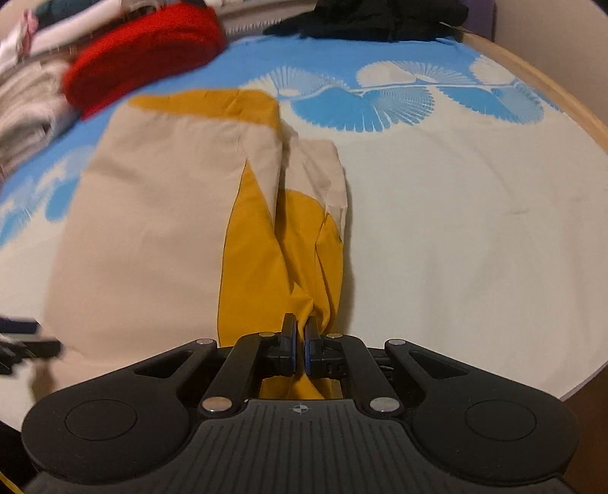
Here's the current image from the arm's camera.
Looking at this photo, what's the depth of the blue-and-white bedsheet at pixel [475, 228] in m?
Approximately 0.260 meters

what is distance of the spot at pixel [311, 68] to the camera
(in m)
Approximately 0.562 meters

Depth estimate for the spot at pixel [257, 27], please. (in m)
Approximately 0.979 meters

